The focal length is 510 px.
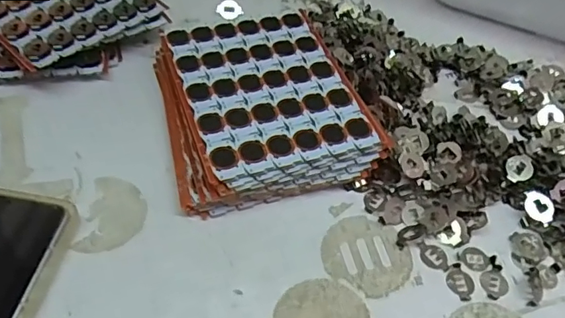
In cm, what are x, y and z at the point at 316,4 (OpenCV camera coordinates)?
(3.2, -14.4, 47.7)

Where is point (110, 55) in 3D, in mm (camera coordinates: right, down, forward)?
(-135, -81, 400)

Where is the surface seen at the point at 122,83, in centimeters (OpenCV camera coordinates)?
(-12.1, -5.8, 38.6)

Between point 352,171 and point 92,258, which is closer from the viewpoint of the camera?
point 92,258

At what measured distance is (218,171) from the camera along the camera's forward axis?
301 millimetres

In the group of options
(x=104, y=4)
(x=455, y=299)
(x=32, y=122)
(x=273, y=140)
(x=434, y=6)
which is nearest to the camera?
(x=455, y=299)

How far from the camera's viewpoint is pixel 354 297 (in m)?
0.289

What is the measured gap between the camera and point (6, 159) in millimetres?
332

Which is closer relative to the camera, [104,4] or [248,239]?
[248,239]

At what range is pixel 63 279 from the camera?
280mm

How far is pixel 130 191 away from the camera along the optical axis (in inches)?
12.80

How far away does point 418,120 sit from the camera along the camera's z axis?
367 mm

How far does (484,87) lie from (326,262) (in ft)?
0.702

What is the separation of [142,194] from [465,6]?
1.150ft

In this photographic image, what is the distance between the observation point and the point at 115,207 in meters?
0.317

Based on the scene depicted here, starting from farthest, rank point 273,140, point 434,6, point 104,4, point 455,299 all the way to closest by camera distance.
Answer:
point 434,6 → point 104,4 → point 273,140 → point 455,299

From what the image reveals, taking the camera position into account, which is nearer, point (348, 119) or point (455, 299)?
point (455, 299)

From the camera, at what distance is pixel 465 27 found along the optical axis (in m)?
0.476

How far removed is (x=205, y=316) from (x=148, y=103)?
16.9cm

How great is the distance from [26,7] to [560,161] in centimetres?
40.9

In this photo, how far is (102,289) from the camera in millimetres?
283

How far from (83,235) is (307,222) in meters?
0.135

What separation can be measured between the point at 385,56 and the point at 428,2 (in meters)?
0.126
